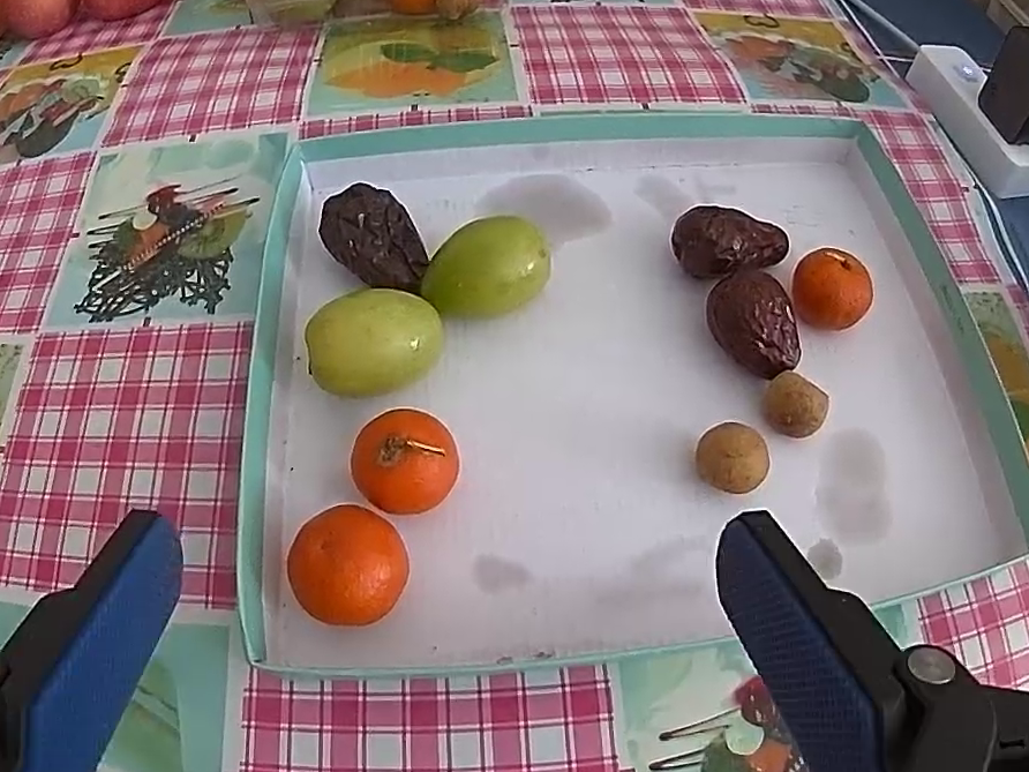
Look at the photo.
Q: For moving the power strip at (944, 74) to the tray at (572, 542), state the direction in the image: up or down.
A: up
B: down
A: B
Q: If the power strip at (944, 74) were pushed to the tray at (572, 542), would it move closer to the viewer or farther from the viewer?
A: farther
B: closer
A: B
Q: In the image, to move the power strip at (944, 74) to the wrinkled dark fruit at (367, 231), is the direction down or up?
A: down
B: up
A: A
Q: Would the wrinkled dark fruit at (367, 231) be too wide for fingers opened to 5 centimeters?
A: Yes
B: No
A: B
